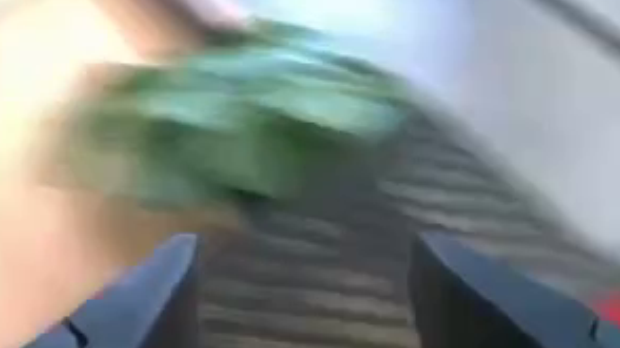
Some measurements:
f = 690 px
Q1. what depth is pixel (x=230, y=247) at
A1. 0.435 metres

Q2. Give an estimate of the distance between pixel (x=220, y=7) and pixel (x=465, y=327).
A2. 0.483 metres

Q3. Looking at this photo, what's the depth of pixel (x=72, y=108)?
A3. 0.485 metres

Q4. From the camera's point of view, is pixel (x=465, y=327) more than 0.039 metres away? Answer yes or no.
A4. yes

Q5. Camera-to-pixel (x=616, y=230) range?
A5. 1.537 metres

